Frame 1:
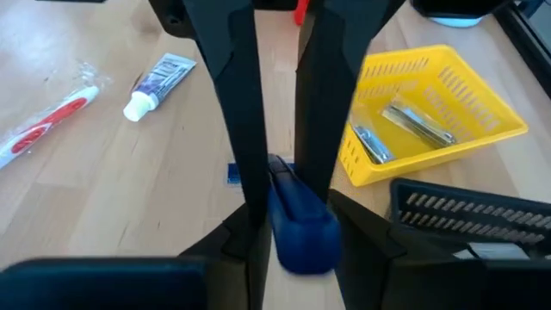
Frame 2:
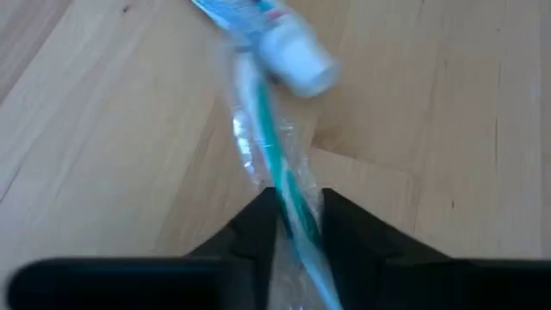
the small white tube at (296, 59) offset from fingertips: Left: 0.001 m, up: 0.052 m, forward: 0.028 m
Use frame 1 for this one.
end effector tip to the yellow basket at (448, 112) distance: 0.255 m
